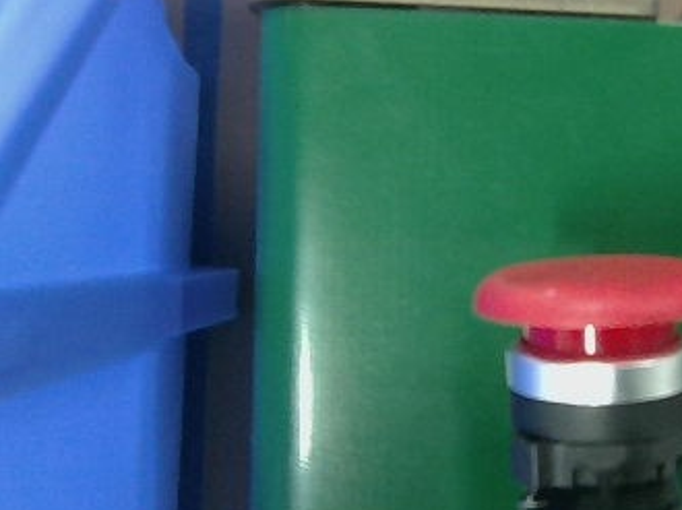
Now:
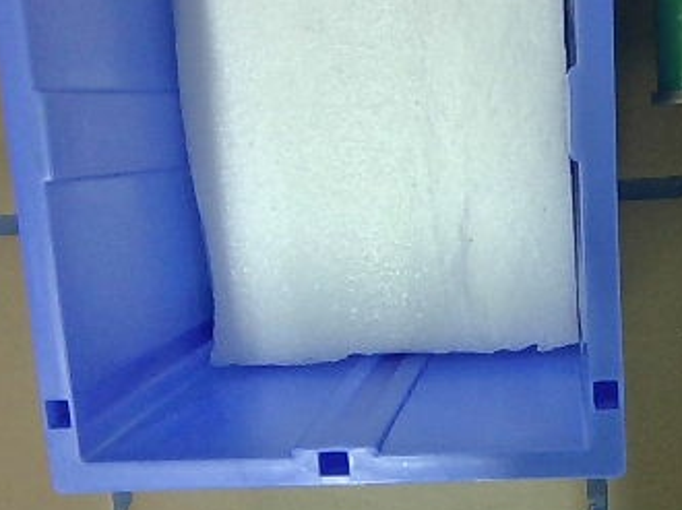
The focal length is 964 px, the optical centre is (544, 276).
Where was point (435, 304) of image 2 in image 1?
out of view
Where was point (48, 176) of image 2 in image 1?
out of view
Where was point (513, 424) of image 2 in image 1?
out of view
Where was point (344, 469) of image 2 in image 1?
out of view
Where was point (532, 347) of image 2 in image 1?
out of view
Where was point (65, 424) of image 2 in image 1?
out of view
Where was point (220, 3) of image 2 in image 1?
out of view
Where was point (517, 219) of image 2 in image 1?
out of view
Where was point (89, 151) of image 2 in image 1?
out of view
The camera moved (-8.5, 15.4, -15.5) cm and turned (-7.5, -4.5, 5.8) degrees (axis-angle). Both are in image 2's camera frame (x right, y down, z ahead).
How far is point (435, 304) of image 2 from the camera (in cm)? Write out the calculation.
Same point in image 1: out of view, so can't triangulate
Estimated depth ≈ 43.8 cm
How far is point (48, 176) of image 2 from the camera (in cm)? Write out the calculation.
Same point in image 1: out of view, so can't triangulate
Estimated depth ≈ 33.4 cm
